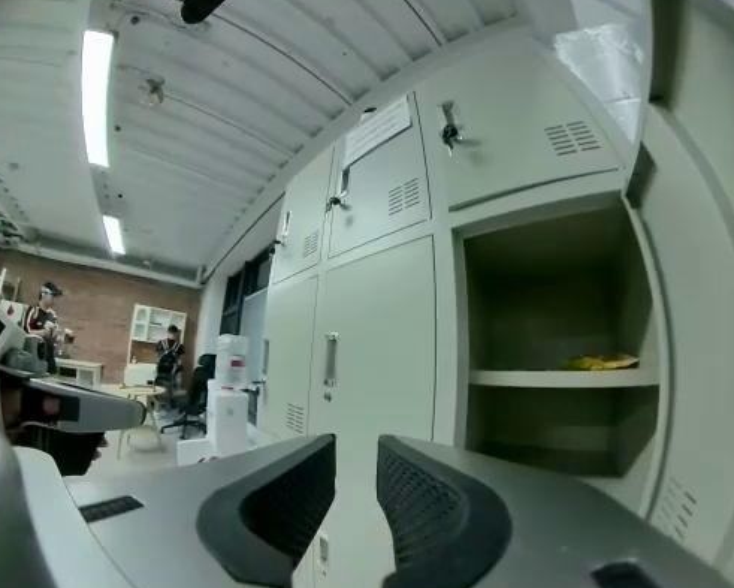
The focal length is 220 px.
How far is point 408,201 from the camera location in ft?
1.339

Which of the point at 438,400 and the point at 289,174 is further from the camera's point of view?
the point at 289,174

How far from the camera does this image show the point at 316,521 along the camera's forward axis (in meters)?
0.066

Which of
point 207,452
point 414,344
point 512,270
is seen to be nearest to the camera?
point 414,344

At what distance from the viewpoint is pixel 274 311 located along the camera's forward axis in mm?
659

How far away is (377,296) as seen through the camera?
400mm

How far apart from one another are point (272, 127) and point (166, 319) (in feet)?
13.078

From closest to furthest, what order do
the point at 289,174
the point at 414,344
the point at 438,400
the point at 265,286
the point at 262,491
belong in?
the point at 262,491, the point at 438,400, the point at 414,344, the point at 289,174, the point at 265,286

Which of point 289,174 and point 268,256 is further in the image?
point 268,256

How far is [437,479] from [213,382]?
215.0 cm

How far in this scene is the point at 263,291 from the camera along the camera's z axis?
2.826 metres

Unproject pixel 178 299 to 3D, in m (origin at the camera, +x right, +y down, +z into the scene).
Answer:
(-3.720, 0.029, 3.686)

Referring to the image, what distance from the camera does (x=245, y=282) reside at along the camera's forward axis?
3303 mm

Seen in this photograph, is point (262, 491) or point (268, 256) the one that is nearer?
point (262, 491)

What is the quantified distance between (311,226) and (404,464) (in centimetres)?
63.9

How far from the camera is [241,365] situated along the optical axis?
1692 mm

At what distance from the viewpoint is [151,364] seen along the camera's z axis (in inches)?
119.64

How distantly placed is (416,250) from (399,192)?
143 millimetres

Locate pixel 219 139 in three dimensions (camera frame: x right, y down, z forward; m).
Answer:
(-1.257, -1.376, 1.573)

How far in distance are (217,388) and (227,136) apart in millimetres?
2138

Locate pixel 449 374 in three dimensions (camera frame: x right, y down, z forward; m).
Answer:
(0.111, 0.106, 0.280)

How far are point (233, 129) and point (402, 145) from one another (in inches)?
74.28

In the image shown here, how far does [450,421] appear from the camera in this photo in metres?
0.258
